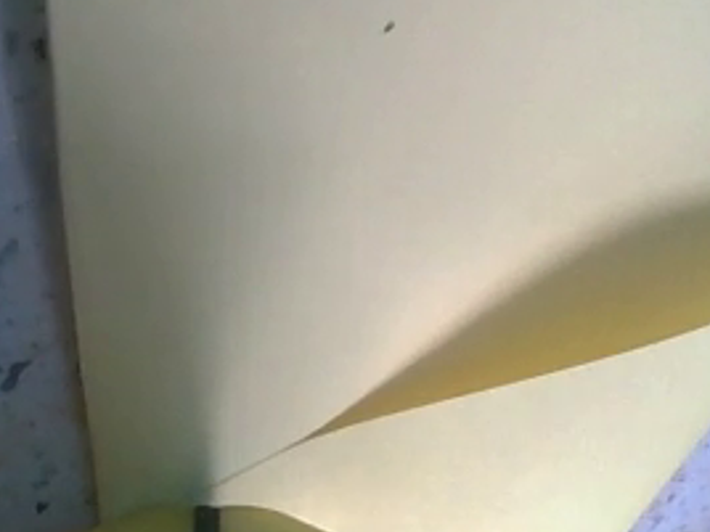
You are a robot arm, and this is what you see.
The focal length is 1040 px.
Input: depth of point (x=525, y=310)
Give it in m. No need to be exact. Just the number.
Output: 0.12
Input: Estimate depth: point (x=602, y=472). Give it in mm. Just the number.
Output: 146
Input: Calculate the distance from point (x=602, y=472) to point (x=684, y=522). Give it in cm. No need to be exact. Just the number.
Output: 3
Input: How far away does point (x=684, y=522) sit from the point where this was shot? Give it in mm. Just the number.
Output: 173
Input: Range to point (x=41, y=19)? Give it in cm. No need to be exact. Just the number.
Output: 6
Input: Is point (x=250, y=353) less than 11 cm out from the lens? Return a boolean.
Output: true
